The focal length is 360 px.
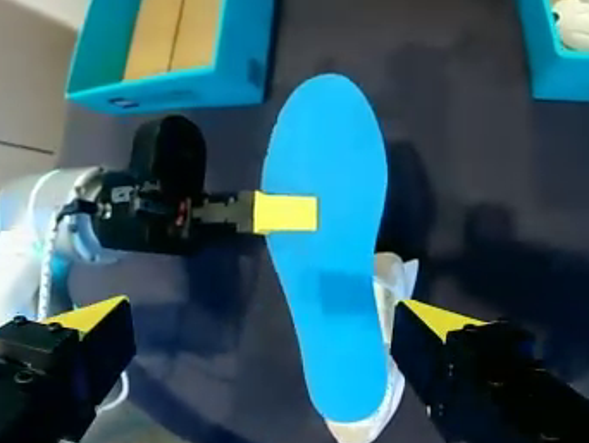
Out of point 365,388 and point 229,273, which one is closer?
point 365,388

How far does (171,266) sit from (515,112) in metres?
0.601

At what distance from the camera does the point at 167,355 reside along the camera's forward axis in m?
0.622

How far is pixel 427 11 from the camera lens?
1.466 feet

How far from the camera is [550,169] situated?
1.280 feet

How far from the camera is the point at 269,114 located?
1.790ft

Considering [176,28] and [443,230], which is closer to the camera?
[443,230]

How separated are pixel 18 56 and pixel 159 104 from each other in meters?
1.284

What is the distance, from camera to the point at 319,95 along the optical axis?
10.01 inches

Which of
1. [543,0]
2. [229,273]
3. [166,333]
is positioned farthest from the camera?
[166,333]

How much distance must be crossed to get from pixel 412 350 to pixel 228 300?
49.6 cm

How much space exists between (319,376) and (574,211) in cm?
39.4

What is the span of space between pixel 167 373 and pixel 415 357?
639mm

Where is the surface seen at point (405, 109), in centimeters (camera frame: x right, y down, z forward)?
(15.6, -15.0, 46.7)

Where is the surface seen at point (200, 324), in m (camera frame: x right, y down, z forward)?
(-0.157, 0.181, 0.593)

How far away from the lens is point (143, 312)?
64.5cm

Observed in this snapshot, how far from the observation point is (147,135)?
26.3 centimetres

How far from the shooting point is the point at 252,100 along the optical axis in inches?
21.32

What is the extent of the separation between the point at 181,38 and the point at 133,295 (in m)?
0.518

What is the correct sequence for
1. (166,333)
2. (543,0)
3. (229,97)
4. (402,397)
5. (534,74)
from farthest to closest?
(166,333) > (229,97) > (402,397) > (534,74) > (543,0)

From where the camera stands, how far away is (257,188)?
21.78 inches

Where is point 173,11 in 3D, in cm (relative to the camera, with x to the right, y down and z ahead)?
(-24.9, -43.4, 63.2)
